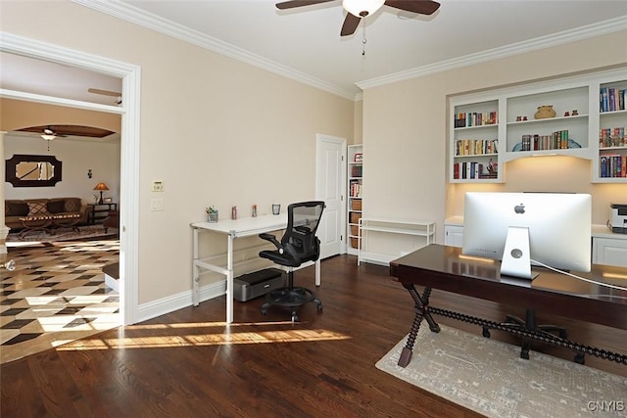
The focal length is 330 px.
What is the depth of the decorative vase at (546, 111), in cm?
388.7
